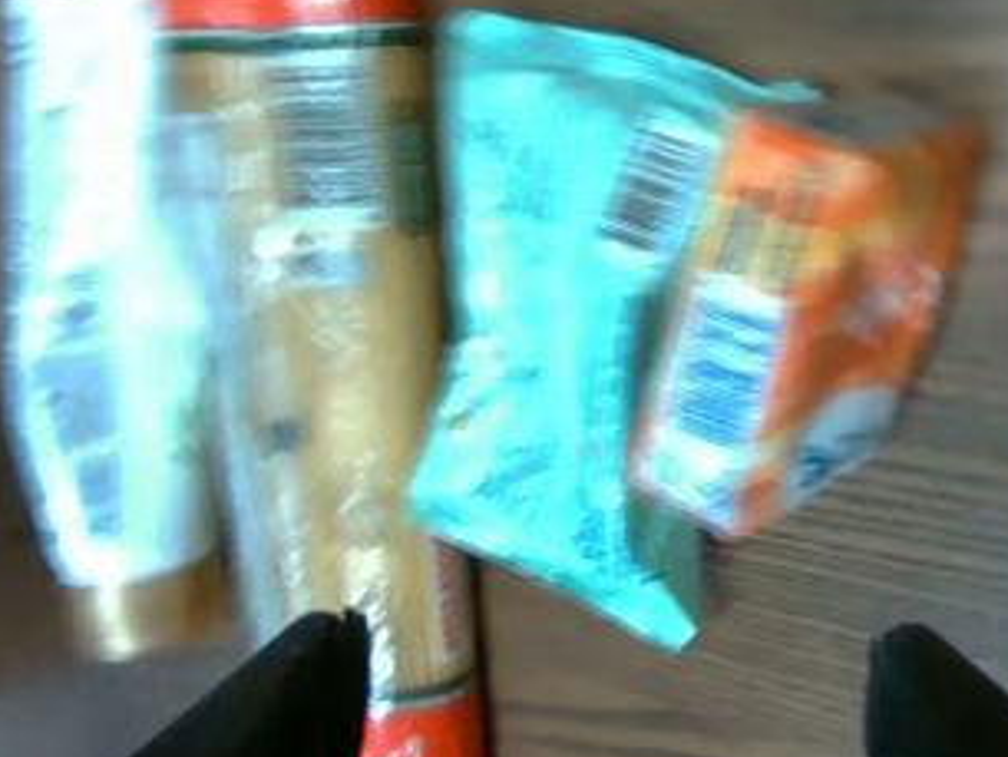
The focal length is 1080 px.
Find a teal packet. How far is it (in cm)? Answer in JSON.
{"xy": [580, 114], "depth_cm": 22.0}
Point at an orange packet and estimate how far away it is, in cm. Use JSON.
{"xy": [821, 256], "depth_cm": 16.7}
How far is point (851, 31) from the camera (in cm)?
20.8
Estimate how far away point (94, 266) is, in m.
0.326
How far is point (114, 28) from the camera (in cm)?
31.9
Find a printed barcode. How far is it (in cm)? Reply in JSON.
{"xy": [669, 163], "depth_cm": 20.8}
